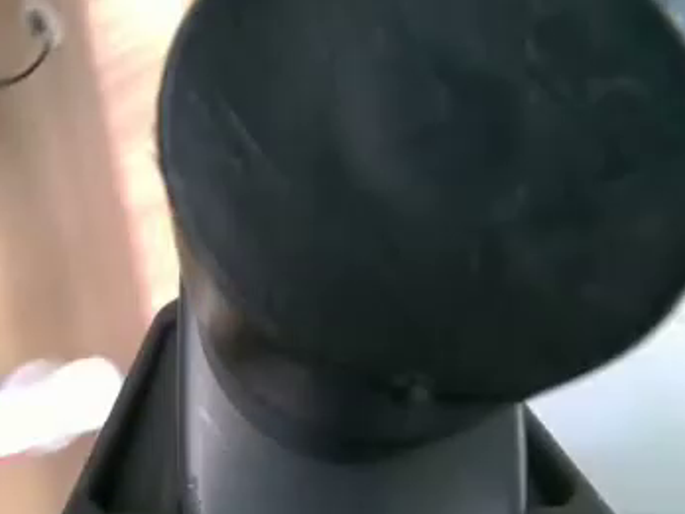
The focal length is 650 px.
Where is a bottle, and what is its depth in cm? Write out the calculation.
Location: (0, 420)
Opposite edges: (3, 376), (17, 455)
Size in the image = sqrt((17 - 3)^2 + (455 - 376)^2) = 80 px
True size ≈ 4.7 cm
Distance = focal length * true size / size in the image = 650 * 4.7 / 80 = 38.2 cm
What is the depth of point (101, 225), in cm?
74.8
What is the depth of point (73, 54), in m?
0.77
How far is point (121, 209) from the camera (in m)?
0.76
